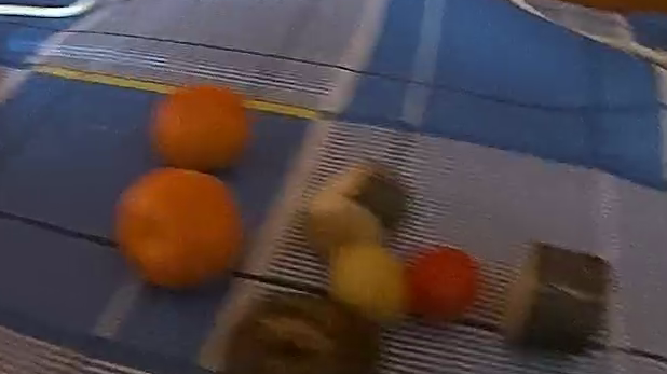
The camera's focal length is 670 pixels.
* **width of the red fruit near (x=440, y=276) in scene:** 2.3 cm
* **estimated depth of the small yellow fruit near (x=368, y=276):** 20.5 cm
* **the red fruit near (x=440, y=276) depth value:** 20.8 cm
